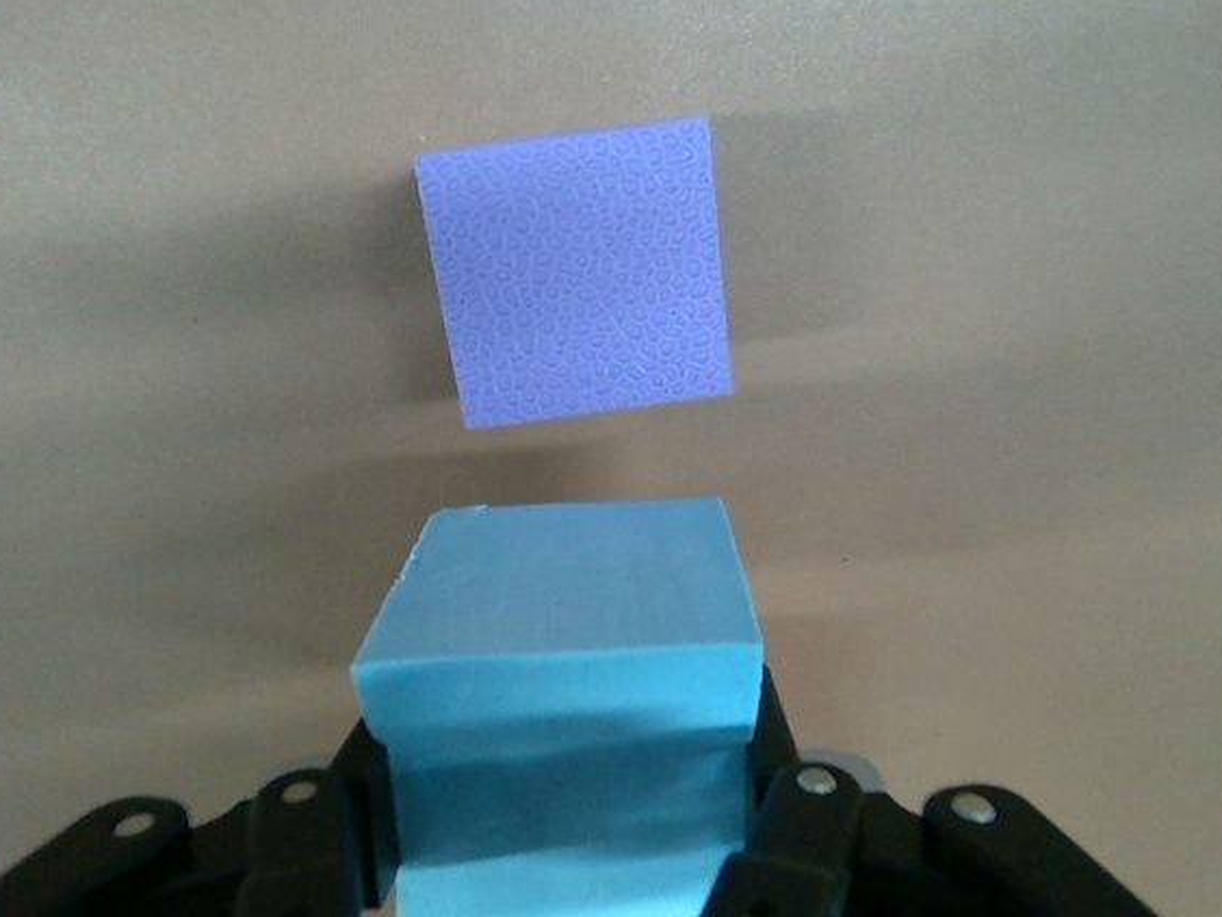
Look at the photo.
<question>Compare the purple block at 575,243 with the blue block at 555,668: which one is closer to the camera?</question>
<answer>The blue block.</answer>
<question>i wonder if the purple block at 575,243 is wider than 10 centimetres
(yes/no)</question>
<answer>No.</answer>
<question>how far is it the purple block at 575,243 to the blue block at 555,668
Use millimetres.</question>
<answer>89 millimetres.</answer>
